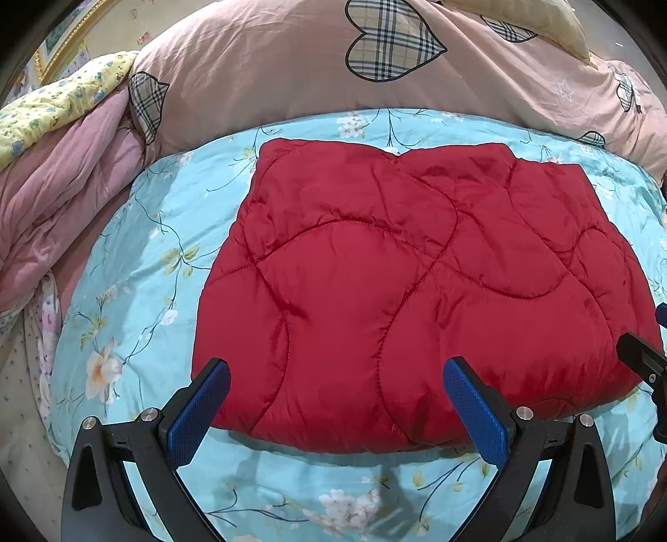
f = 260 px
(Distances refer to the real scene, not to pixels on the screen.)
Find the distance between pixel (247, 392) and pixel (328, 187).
173 millimetres or so.
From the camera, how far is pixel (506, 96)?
It's 356 millimetres away.
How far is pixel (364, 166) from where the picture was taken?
Close to 227 millimetres.
